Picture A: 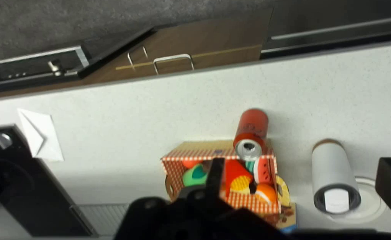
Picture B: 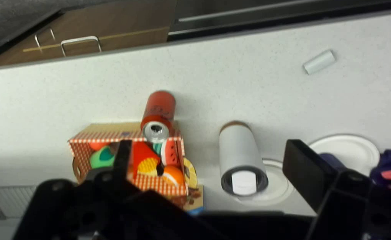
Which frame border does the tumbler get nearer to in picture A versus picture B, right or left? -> right
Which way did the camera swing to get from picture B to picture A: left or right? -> left
